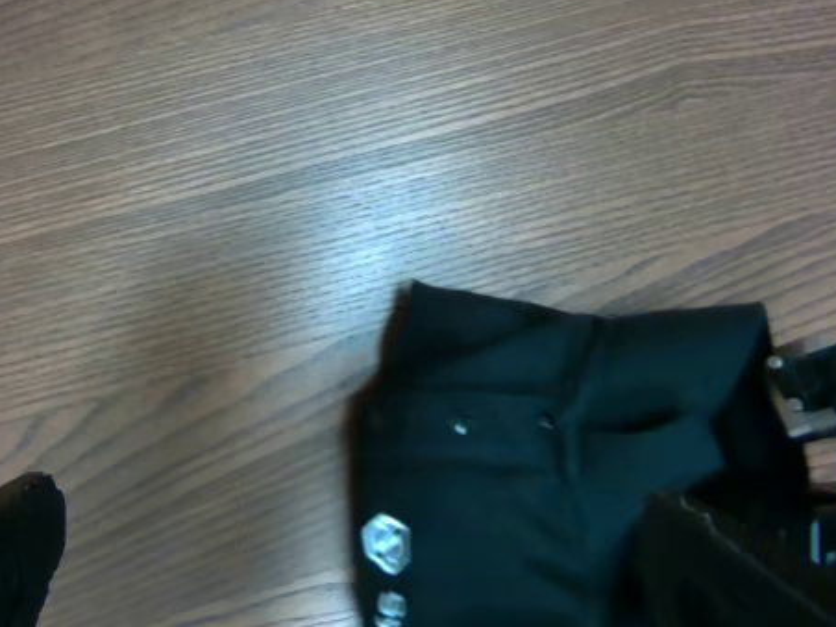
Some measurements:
What is the lateral distance, with direction, from the gripper tips to the cloth at [544, 413], in millimetres? Return JSON. Positive means right.
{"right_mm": 93}
Distance the end effector must still advance to draw level with the cloth at [544, 413], in millimetres? Return JSON.
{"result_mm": 168}
